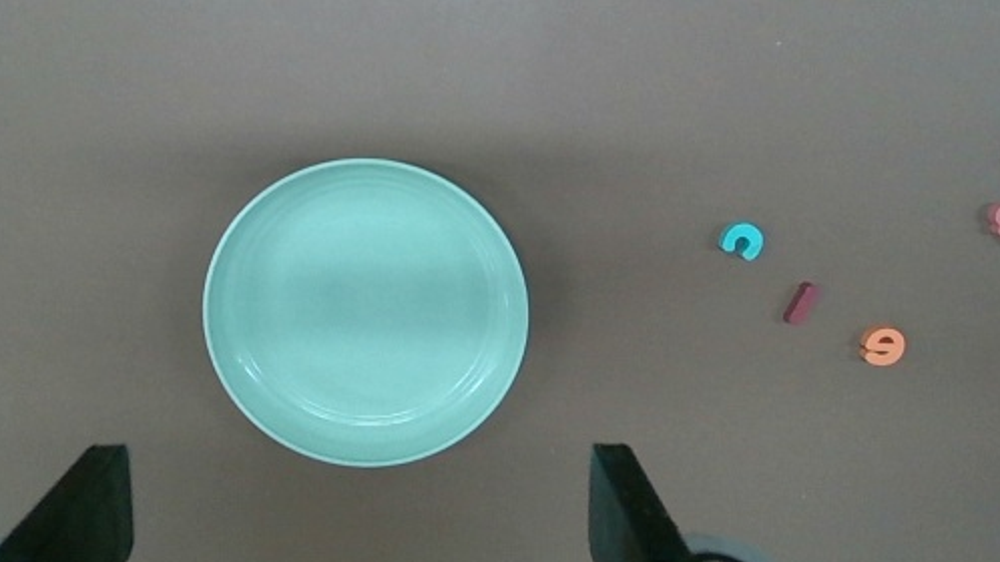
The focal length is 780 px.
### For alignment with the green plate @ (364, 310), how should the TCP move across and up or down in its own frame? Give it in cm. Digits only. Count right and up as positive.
[-2, -6]

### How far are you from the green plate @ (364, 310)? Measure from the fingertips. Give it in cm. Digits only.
33

